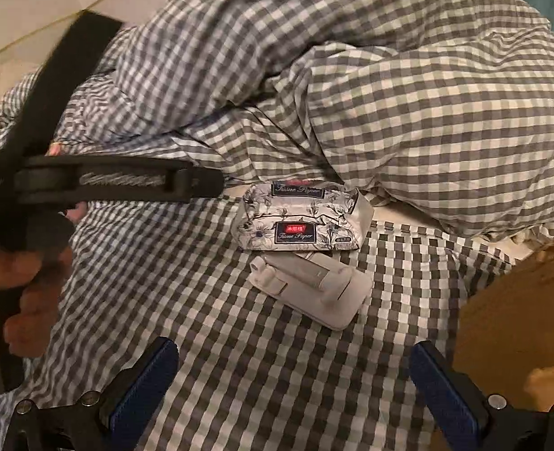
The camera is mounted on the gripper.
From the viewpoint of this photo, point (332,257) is 28cm away.
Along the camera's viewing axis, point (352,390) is 18cm out.
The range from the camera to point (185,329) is 24cm.
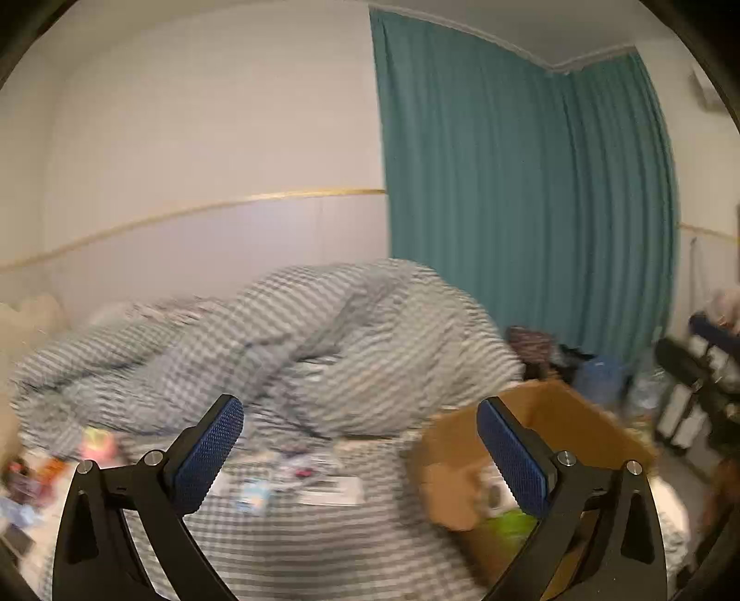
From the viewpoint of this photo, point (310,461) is 46cm away.
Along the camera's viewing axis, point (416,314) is 59cm out.
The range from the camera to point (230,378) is 46cm.
